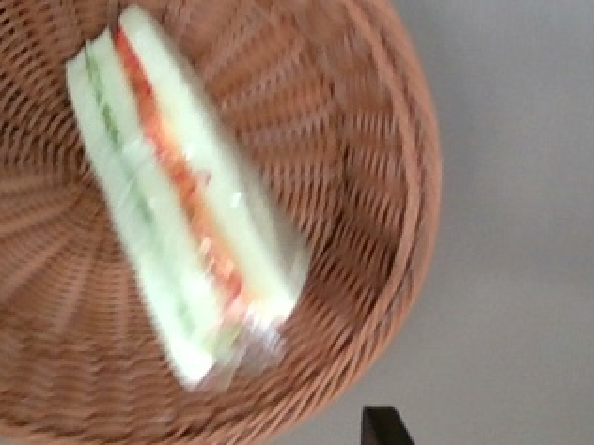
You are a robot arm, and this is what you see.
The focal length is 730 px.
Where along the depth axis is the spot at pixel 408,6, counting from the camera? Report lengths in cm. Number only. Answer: 33.7
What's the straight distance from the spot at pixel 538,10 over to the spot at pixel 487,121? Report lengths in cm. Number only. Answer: 5.8
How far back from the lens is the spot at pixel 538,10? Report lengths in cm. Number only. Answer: 34.0
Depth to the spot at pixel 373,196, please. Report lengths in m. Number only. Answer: 0.341
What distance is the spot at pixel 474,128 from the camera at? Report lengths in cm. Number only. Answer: 36.4
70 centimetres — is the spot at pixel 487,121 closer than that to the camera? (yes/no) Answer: Yes.
